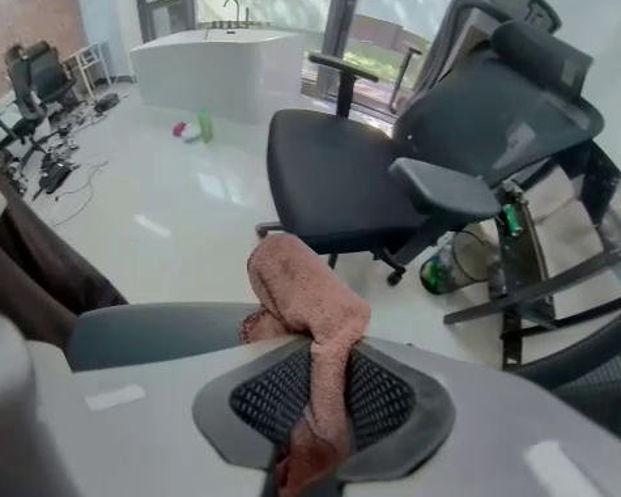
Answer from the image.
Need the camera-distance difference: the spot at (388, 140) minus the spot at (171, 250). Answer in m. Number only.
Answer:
-0.185
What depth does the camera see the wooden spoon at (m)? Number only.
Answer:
Not visible
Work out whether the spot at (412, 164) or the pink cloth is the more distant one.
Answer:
spot at (412, 164)
